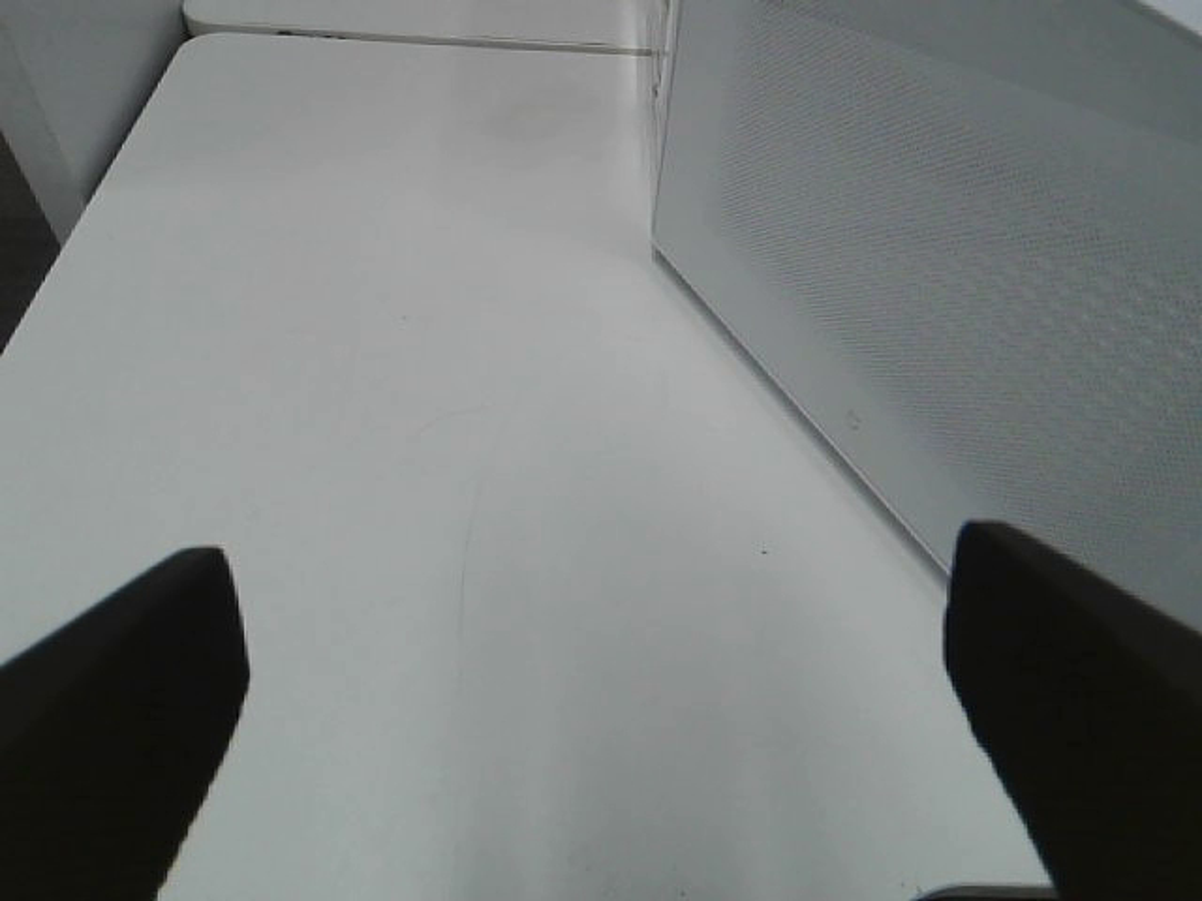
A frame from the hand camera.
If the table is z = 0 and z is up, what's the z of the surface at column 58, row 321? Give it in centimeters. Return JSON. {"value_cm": 0.0}
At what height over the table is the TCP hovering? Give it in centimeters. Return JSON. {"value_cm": 24.8}
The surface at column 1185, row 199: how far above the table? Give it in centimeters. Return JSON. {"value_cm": 21.0}
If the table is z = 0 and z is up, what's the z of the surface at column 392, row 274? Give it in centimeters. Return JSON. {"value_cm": 0.0}
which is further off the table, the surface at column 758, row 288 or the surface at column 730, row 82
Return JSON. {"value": "surface at column 730, row 82"}
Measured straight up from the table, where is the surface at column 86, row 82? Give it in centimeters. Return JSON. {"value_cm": 3.8}
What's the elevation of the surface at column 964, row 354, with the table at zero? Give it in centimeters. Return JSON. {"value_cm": 11.2}
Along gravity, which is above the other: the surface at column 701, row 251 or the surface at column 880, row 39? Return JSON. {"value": "surface at column 880, row 39"}
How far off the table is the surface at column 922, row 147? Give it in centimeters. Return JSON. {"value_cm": 17.1}
